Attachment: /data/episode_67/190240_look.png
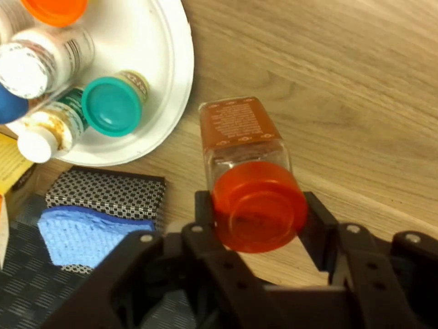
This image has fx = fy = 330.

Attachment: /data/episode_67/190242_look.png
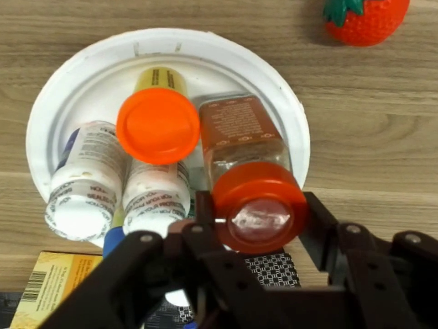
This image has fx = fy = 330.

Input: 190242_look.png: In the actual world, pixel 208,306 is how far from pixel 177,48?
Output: roughly 15.9 centimetres
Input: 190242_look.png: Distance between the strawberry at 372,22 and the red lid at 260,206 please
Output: roughly 12.5 centimetres
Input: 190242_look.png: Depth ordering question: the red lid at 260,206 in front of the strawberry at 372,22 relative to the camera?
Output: yes
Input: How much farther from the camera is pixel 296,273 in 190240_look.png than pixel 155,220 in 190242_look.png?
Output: 24.1 centimetres
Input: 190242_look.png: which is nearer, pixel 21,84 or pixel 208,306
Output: pixel 208,306
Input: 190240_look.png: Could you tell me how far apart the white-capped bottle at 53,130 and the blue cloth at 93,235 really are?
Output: roughly 11.1 centimetres
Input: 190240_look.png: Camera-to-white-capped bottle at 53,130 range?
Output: roughly 25.9 centimetres
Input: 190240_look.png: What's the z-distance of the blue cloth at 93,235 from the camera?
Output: roughly 31.4 centimetres
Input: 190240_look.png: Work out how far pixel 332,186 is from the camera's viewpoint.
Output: roughly 36.5 centimetres
